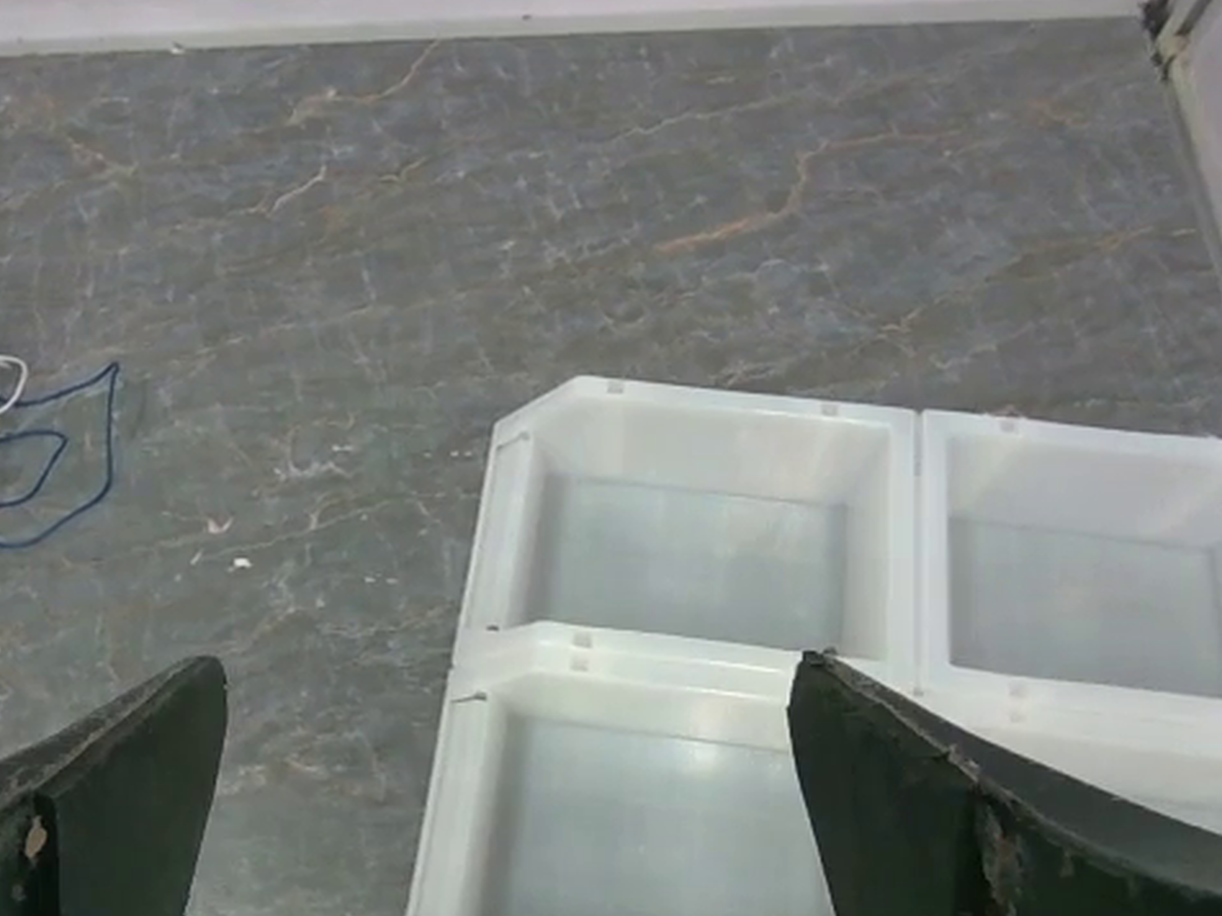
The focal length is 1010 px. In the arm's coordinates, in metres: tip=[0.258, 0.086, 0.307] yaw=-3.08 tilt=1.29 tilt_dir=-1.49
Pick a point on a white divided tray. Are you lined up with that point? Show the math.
White divided tray: pixel (724, 518)
Where the gripper would land if lowered vertically: (563, 883)
Gap right in the image: about 0.082 m
Gap up in the image: about 0.164 m
Image right, in the arm's axes = (cos(yaw), sin(yaw)) = (cos(-3.08), sin(-3.08)) = (-0.998, -0.062)
Image up, in the arm's axes = (-sin(yaw), cos(yaw)) = (0.062, -0.998)
Move = gap right * image right + gap up * image up = 0.082 * (-0.998, -0.062) + 0.164 * (0.062, -0.998) = (-0.072, -0.169) m
Goal = tip + move = (0.258, 0.086) + (-0.072, -0.169) = (0.186, -0.083) m
Length of the move = sqrt((-0.072)^2 + (-0.169)^2) = 0.184 m
Lined up (within 0.02 m)? 0.184 >= 0.02, so no
